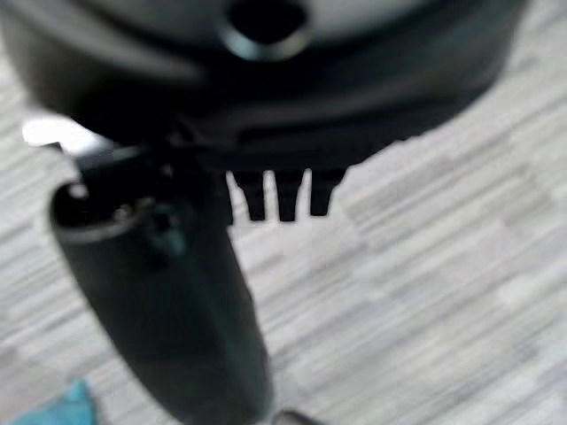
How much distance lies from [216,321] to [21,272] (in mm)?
927

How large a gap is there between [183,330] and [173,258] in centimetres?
2.0

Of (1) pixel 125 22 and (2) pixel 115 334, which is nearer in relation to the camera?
(1) pixel 125 22

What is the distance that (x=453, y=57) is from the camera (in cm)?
4.5

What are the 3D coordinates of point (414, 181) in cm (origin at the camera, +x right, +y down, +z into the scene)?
(33.0, -10.2, 67.1)

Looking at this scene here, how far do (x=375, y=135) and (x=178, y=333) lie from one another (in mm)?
67

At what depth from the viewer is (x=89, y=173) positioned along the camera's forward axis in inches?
2.17

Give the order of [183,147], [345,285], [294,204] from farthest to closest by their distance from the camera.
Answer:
1. [345,285]
2. [294,204]
3. [183,147]

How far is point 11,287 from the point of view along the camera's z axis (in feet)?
2.297

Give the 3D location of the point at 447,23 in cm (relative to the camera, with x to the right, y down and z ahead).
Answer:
(2.5, -3.0, 4.1)

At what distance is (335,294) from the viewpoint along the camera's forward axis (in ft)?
2.117

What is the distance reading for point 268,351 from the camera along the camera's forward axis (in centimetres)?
63.6

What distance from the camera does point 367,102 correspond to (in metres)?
0.050

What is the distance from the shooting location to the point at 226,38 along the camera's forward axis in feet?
0.133

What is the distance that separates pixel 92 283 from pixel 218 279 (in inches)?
1.07

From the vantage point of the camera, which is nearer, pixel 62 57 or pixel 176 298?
pixel 62 57

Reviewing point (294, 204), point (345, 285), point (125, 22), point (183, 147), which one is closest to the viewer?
point (125, 22)

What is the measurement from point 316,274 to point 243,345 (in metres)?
0.594

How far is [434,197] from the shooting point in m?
0.659

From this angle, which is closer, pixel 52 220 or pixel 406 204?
pixel 52 220

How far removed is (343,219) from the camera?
2.217ft

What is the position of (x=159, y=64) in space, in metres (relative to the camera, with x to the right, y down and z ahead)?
(-0.020, -0.025, 0.043)
